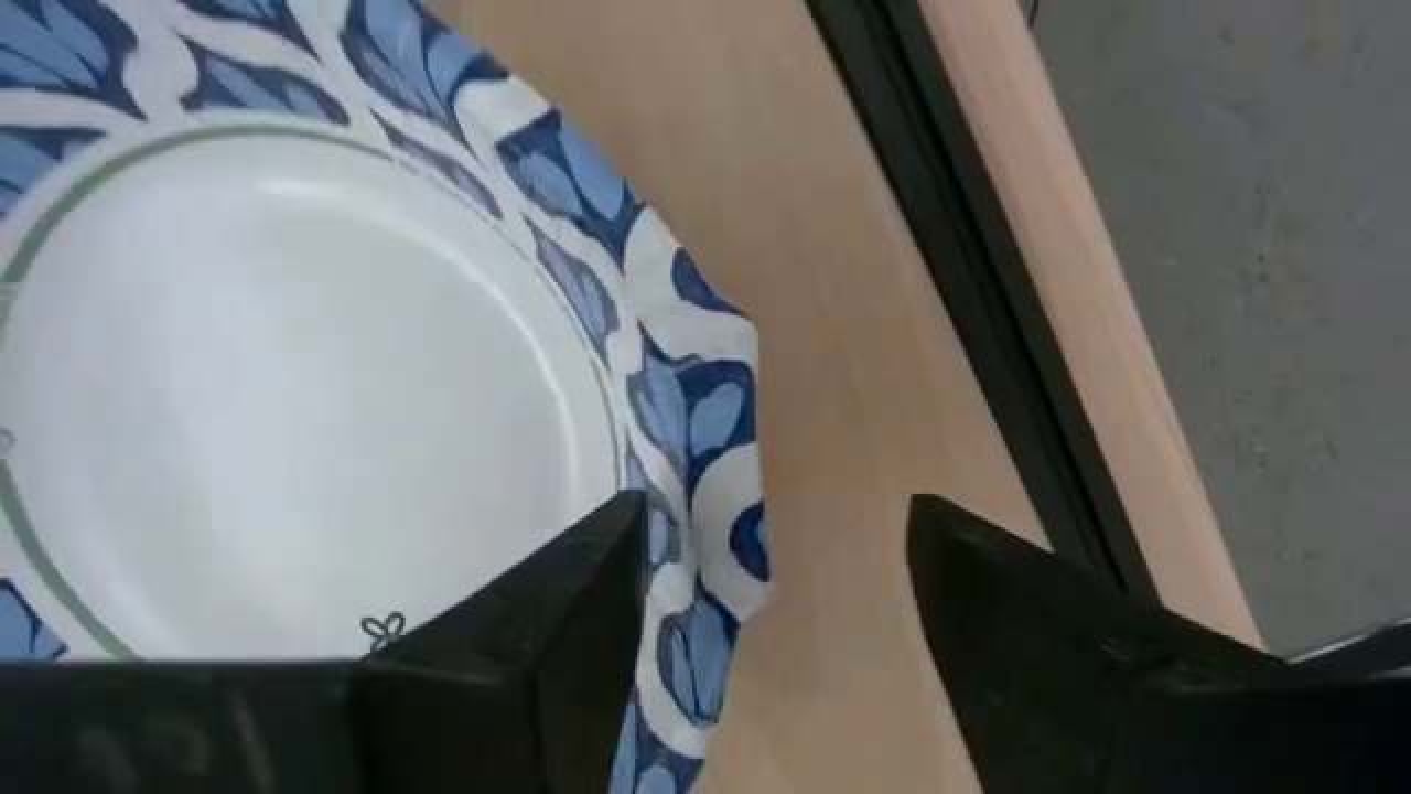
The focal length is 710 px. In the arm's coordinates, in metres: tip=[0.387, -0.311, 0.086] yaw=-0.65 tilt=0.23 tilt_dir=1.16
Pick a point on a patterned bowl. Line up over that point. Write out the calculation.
Patterned bowl: pixel (179, 100)
Going straight down, the gripper lands at: (776, 510)
Gap right in the picture ≈ -0.110 m
Gap up in the picture ≈ 0.070 m
Picture right, in the arm's axes = (cos(yaw), sin(yaw)) = (cos(-0.65), sin(-0.65)) = (0.796, -0.605)
Picture up, in the arm's axes = (-sin(yaw), cos(yaw)) = (0.605, 0.796)
Move = gap right × picture right + gap up × picture up = -0.110 × (0.796, -0.605) + 0.070 × (0.605, 0.796) = (-0.045, 0.122) m
Goal = tip + move = (0.387, -0.311) + (-0.045, 0.122) = (0.342, -0.189) m
Length of the move = √((-0.045)² + 0.122²) = 0.130 m
Already lined up (within 0.02 m)? 0.130 ≥ 0.02, so no
